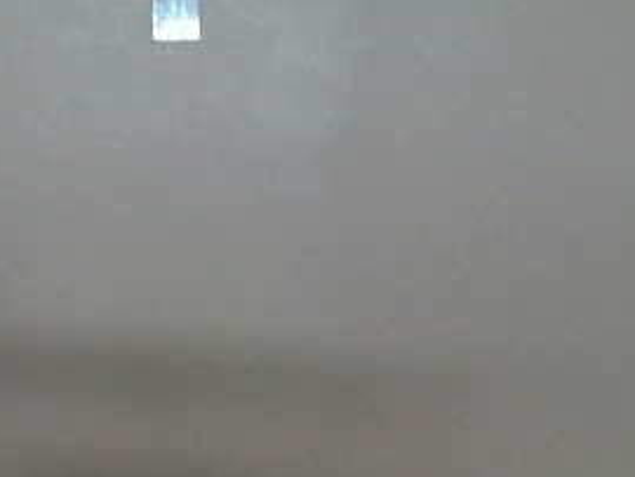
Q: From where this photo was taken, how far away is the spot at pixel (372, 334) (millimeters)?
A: around 510 millimeters
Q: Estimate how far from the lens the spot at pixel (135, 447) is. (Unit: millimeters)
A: around 495 millimeters
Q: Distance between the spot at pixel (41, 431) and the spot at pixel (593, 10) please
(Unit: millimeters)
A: around 372 millimeters
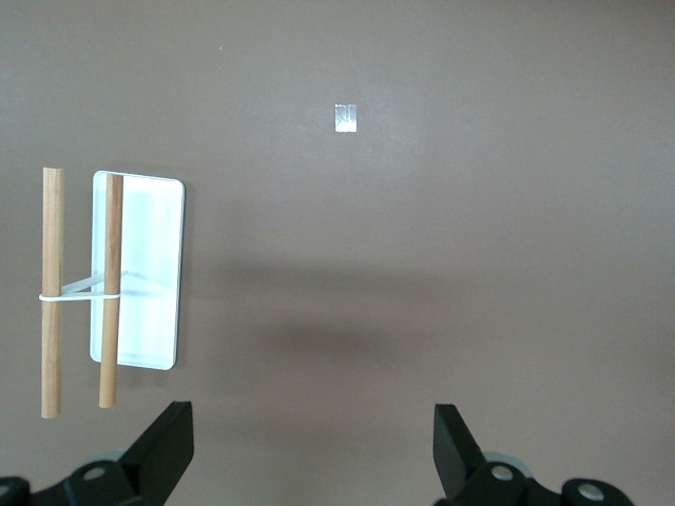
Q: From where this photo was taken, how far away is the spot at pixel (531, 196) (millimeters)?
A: around 491 millimeters
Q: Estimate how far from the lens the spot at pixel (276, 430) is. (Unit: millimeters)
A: around 541 millimeters
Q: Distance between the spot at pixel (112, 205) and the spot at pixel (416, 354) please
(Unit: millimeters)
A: around 385 millimeters
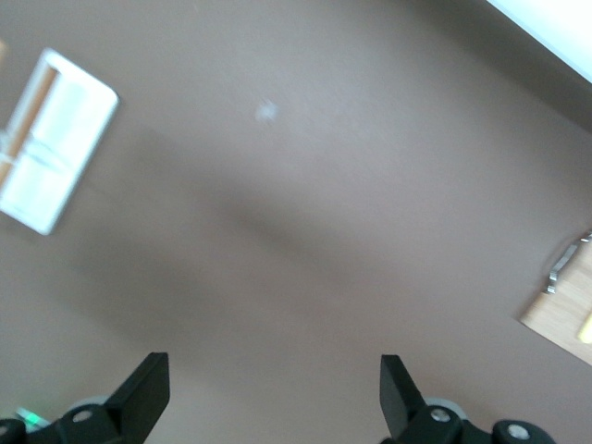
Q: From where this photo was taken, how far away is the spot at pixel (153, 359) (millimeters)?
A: around 141 millimeters
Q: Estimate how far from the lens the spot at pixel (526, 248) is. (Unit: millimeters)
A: around 553 millimeters
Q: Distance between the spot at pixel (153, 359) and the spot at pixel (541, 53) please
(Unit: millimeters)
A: around 603 millimeters
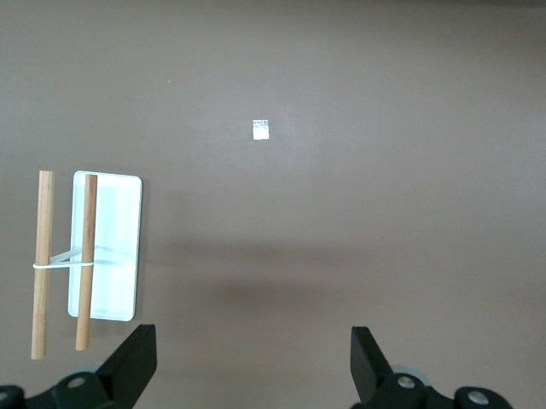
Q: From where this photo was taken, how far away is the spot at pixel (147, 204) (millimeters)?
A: around 538 millimeters
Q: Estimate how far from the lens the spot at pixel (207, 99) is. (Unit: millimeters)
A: around 527 millimeters
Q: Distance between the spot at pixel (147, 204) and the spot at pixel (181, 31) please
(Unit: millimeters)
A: around 280 millimeters
